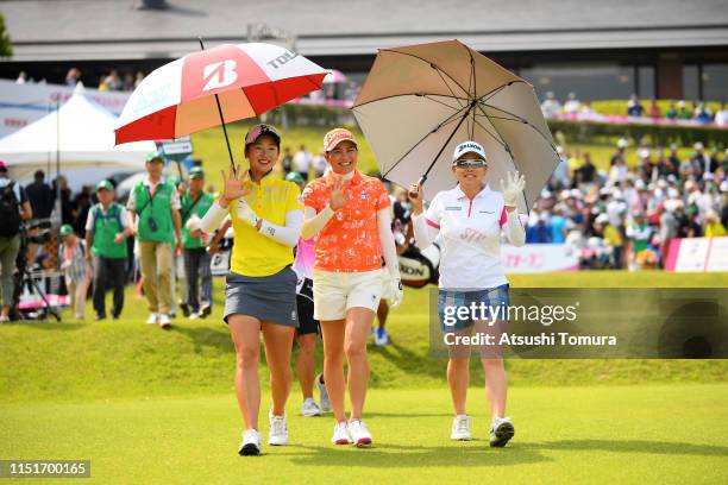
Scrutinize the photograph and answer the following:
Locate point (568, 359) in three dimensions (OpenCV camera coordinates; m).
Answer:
(2.56, 1.47, 16.12)

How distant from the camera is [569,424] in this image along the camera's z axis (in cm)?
1070

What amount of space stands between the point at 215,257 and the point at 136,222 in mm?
1954

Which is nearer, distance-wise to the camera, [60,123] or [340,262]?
[340,262]

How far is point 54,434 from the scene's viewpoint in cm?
1066

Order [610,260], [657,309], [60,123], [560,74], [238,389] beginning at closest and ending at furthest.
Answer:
[238,389] < [657,309] < [60,123] < [610,260] < [560,74]

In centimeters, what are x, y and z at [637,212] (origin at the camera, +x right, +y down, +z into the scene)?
(654, -73, 3072)

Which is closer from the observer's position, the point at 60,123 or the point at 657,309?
the point at 657,309

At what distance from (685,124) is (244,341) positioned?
140ft

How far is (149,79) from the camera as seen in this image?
30.7 feet

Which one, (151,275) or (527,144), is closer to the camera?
(527,144)

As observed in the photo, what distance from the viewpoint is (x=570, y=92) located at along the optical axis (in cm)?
5812

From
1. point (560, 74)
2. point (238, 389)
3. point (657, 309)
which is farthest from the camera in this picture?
point (560, 74)

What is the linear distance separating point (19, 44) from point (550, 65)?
2519 cm

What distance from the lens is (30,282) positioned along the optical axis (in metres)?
18.0

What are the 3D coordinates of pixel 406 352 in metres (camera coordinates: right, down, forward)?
(0.54, 1.40, 16.38)

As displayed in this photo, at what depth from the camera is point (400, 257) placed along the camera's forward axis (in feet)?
54.1

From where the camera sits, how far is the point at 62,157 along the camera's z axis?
2286 cm

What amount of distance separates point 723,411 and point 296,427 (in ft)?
12.4

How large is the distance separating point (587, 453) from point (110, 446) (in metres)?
3.60

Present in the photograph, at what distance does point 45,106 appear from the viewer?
108 ft

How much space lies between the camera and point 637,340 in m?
16.1

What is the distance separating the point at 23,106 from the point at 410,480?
26546mm
